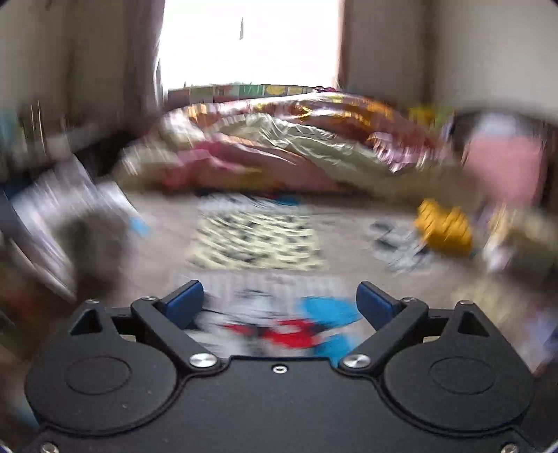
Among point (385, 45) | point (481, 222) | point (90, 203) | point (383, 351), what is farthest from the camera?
point (385, 45)

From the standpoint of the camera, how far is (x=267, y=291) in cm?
50.0

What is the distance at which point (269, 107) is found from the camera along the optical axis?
116.0 cm

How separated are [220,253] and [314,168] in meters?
0.473

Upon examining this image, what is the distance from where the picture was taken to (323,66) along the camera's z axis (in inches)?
64.23

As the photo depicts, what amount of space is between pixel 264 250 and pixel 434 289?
0.419 meters

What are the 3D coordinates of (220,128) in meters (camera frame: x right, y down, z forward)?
(-0.272, -0.434, 1.083)

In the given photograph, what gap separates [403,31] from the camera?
4.686 ft

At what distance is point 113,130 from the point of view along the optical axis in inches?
57.47

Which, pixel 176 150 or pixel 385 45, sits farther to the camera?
pixel 385 45

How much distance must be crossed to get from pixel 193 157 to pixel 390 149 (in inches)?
29.97

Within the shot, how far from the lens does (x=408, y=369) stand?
0.176 feet

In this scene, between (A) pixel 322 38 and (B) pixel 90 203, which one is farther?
(A) pixel 322 38

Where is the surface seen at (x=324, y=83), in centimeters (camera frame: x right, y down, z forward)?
(32.0, -104.6, 169.2)

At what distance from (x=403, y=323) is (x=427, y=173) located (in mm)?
983

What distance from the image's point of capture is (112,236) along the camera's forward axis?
447 millimetres

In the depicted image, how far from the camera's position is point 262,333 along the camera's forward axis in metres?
0.410
